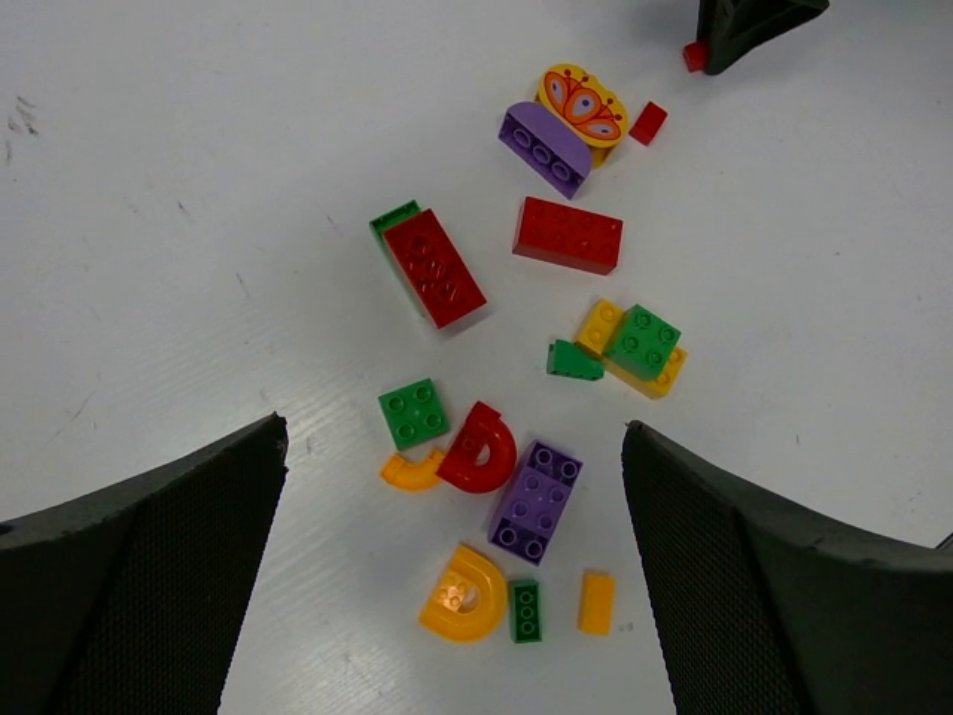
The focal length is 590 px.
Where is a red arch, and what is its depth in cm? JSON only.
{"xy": [480, 447], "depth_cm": 33.1}
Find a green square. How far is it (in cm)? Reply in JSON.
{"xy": [413, 411], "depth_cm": 32.6}
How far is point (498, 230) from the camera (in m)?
0.37
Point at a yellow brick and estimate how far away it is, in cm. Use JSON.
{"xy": [602, 321], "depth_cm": 35.2}
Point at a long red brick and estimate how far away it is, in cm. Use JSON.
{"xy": [435, 265], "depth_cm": 33.1}
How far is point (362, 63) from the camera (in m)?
0.38
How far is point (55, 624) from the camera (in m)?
0.07
